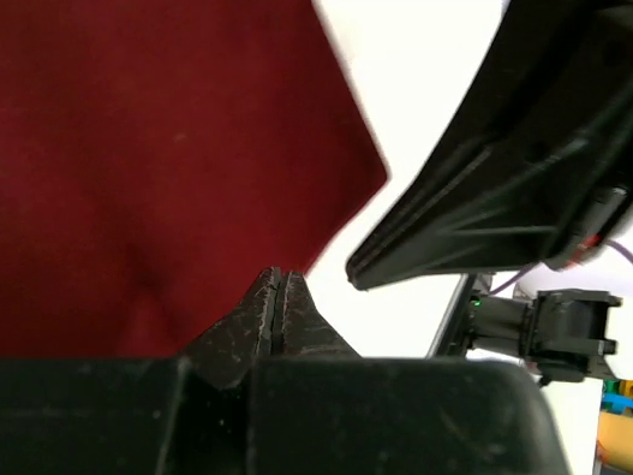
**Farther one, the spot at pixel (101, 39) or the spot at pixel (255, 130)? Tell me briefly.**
The spot at pixel (255, 130) is deeper.

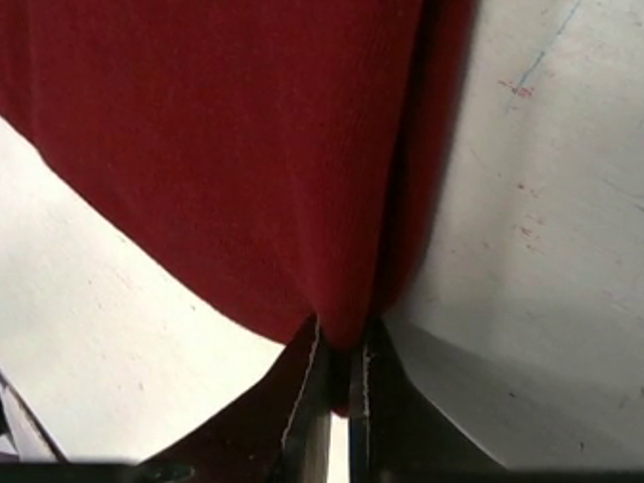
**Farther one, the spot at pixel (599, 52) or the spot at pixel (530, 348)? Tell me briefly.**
The spot at pixel (530, 348) is deeper.

